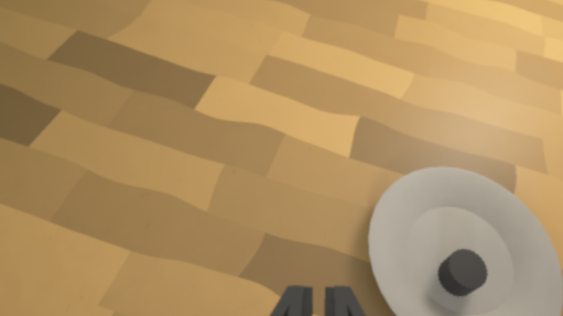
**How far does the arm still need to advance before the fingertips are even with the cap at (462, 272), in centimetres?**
19.5

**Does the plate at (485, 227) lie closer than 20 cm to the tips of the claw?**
No

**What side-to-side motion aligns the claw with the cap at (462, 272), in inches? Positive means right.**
4.3

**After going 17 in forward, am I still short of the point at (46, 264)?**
No

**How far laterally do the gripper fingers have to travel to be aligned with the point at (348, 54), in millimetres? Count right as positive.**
30

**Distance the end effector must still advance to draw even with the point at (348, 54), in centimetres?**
40.4

